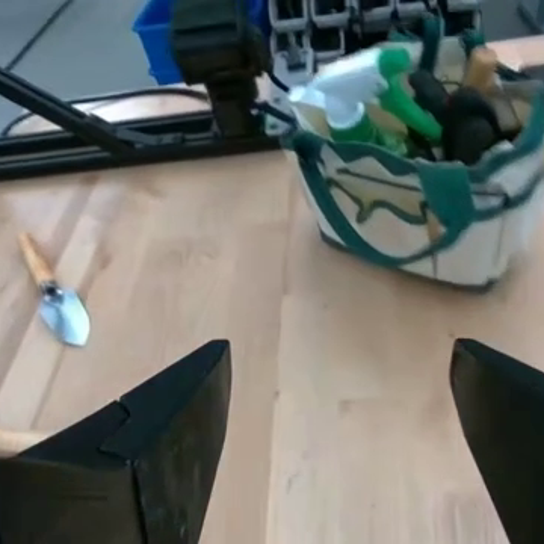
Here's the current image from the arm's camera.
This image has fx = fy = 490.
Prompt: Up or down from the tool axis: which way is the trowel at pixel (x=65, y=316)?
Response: down

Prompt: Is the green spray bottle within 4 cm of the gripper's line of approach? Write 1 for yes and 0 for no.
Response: 0

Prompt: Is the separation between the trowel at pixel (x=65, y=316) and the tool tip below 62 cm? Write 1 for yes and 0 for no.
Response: 1

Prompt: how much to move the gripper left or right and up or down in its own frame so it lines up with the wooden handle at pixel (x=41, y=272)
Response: 25.5 cm to the left and 10.7 cm down

